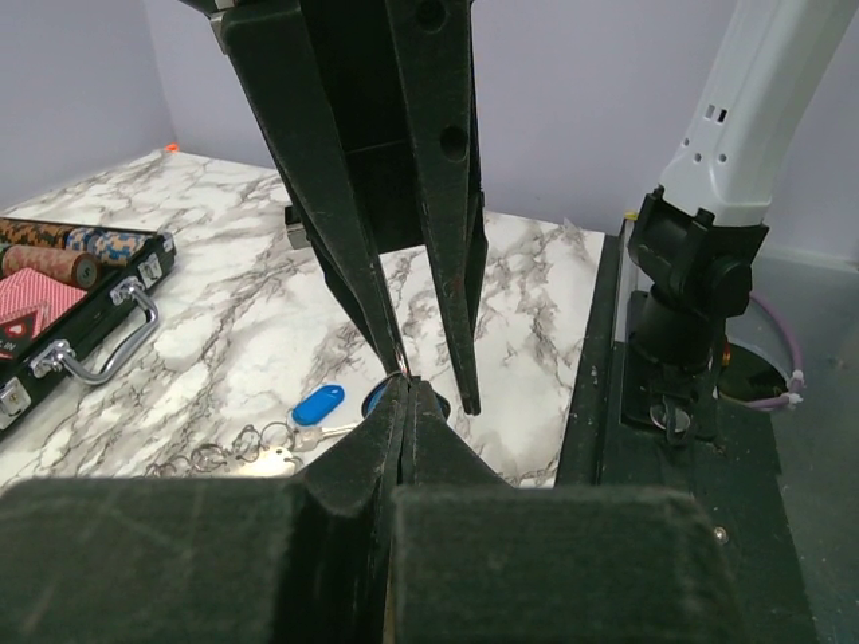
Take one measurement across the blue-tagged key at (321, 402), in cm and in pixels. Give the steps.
Physical span ≈ 4.7 cm
Opposite edges: (295, 423), (342, 387)
Apparent span = sqrt((342 - 295)^2 + (423 - 387)^2) = 59 px
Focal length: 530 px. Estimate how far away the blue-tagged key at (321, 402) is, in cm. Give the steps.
Distance = focal length * physical span / apparent span = 530 * 4.7 / 59 = 42.2 cm
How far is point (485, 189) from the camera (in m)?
0.763
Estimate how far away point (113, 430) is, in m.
0.375
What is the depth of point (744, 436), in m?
0.401
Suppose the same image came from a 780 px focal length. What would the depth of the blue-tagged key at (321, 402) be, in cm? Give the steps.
Distance = focal length * physical span / apparent span = 780 * 4.7 / 59 = 62.1 cm
